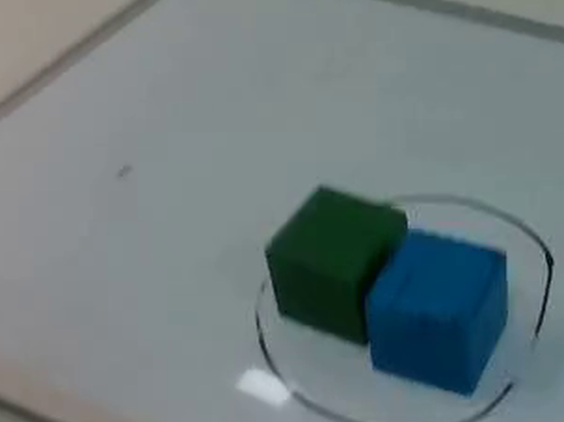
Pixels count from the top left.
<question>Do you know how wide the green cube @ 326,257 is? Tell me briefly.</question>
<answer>53 mm wide.</answer>
